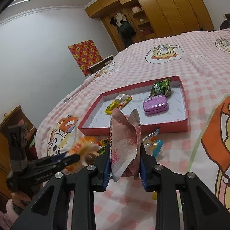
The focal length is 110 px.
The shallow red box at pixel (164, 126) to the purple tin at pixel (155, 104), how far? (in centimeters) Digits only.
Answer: 7.3
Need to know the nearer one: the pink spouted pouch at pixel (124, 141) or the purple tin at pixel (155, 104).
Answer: pink spouted pouch
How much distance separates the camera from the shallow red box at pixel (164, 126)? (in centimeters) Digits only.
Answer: 17.2
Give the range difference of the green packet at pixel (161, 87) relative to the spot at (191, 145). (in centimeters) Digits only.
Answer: 11.2
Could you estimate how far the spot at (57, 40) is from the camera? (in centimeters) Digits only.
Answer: 155.5
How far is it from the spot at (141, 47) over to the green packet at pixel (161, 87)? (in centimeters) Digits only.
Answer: 75.8
